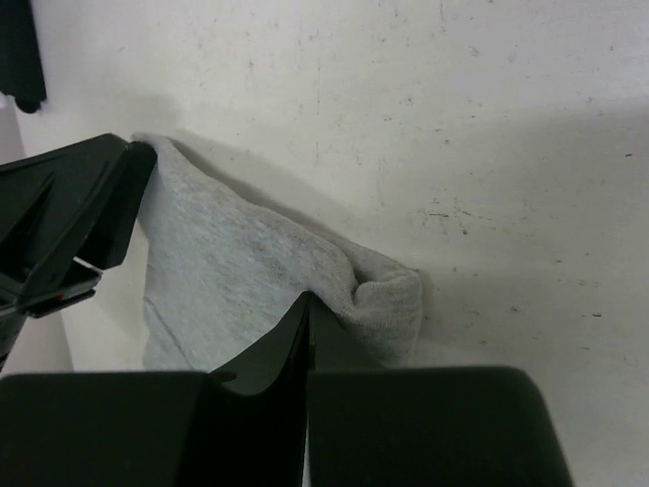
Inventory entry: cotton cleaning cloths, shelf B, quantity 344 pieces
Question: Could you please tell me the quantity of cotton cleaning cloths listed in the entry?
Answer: 344 pieces

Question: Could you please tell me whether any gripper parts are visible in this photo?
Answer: Yes, they are.

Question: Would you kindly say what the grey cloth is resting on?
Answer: The grey cloth is on a whitish, speckled surface.

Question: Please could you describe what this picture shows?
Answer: Dark gripper parts are at and around a piece of light grey cloth lying on a whitish surface marked with small dark specks and scratches.

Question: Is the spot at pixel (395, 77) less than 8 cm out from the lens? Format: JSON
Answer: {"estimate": false}

